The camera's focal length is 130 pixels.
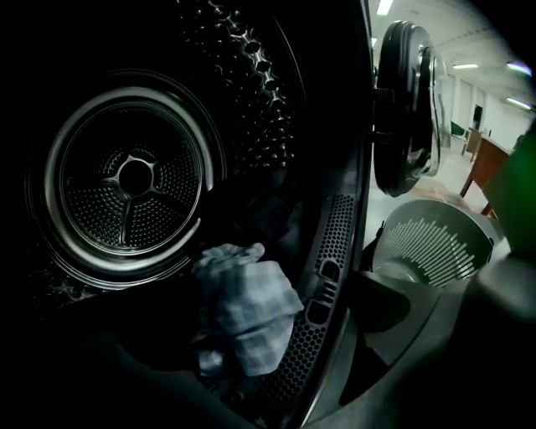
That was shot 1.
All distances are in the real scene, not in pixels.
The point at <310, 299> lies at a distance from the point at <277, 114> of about 14.3 inches.
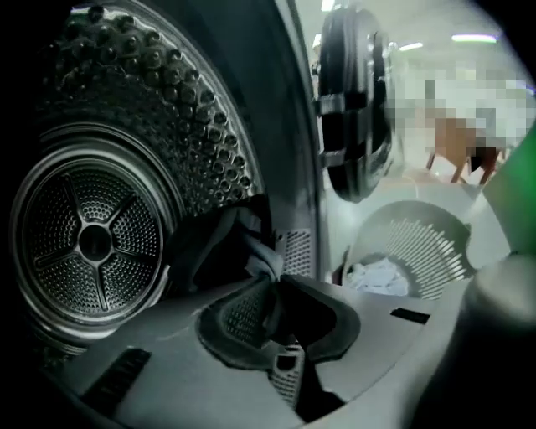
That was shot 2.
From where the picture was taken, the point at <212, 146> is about 9.7 inches away.
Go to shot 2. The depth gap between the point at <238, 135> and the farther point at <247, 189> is 2.9 inches.
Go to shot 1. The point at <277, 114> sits 10.2 inches from the camera.
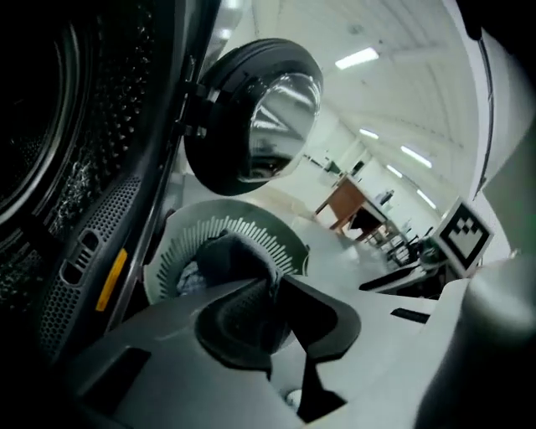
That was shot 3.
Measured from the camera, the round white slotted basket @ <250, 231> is 15.8 inches away.
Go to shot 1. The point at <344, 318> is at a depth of 4.6 inches.
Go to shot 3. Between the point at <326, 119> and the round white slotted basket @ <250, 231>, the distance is 258.9 inches.
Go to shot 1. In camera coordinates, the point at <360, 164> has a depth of 6.5 inches.
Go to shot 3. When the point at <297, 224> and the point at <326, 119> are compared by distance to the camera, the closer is the point at <297, 224>.
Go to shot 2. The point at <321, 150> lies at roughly 5.8 inches from the camera.
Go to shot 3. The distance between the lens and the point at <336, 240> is 42.4 inches.
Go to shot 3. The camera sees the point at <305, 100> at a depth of 10.0 inches.
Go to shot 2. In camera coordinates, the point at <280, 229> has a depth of 7.8 inches.
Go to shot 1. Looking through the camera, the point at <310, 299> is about 4.7 inches away.
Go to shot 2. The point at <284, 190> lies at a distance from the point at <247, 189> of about 5.3 inches.
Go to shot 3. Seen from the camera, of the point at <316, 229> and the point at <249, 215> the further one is the point at <316, 229>.
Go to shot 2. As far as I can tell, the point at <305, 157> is 5.3 inches from the camera.
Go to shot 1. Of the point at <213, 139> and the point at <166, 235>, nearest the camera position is the point at <166, 235>.
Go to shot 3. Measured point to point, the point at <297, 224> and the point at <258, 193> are 18.8 inches apart.
